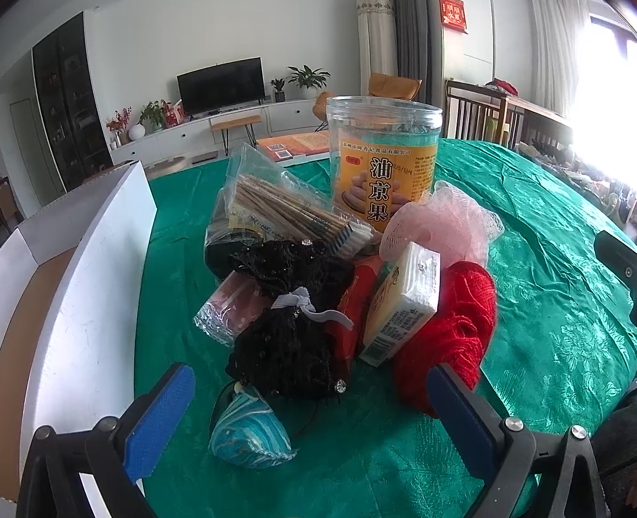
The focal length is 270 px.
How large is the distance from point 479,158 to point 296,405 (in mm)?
752

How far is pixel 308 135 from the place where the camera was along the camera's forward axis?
2.214ft

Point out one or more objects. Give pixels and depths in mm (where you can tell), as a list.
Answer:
- clear plastic jar [384,158]
- red yarn [461,332]: 154 mm
- foil-wrapped packet [228,310]: 188 mm

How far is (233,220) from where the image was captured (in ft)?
0.81

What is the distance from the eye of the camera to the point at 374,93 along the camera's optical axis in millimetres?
2628

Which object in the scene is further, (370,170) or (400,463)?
(370,170)

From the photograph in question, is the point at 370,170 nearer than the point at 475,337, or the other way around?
the point at 475,337

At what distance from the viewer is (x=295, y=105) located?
2920mm

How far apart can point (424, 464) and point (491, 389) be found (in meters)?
0.08

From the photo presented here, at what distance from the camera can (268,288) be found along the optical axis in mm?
192

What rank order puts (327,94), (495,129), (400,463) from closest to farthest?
(400,463) < (495,129) < (327,94)

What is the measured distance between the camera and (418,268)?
168mm

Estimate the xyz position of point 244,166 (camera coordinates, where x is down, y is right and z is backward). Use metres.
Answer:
(-0.082, -0.064, -0.228)

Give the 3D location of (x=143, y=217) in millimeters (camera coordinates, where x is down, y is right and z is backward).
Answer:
(-70, -266, -359)

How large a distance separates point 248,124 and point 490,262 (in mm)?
3000

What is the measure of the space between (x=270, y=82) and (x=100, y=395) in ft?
11.83

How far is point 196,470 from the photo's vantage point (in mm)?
135

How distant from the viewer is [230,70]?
2634mm
